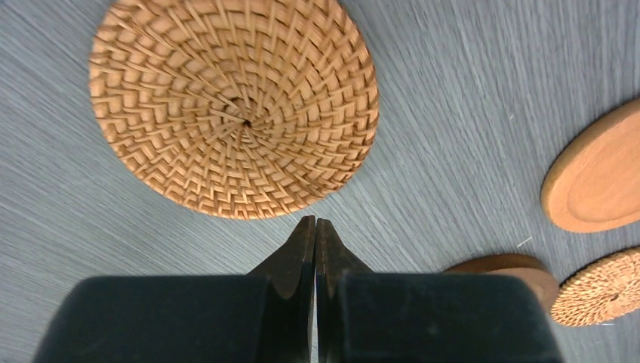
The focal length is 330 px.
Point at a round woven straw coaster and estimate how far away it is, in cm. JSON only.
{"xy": [234, 87], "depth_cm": 11.7}
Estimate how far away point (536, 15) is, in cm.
12.0
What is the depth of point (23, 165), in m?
0.134
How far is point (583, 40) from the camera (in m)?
0.128
